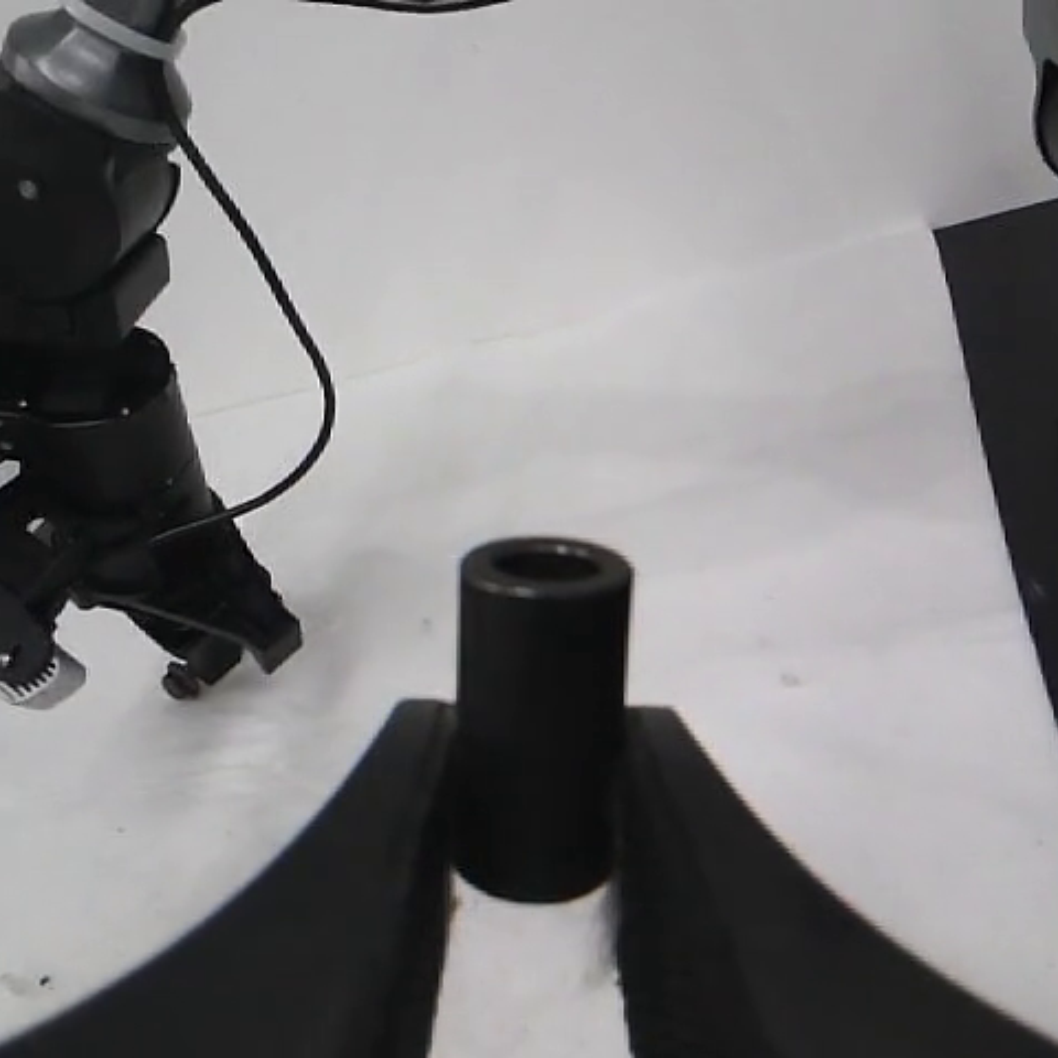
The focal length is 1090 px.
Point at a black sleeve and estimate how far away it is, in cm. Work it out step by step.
Pixel: (547, 684)
Opposite edges: (525, 903), (551, 538)
Size in pixels = sqrt((551 - 525)^2 + (903 - 538)^2) = 366 px
Real size: about 3.6 cm
Distance from the camera = focal length * real size / size in pixels = 1090 * 3.6 / 366 = 10.7 cm
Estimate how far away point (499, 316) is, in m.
0.715
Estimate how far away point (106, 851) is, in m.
0.459
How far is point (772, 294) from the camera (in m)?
0.640
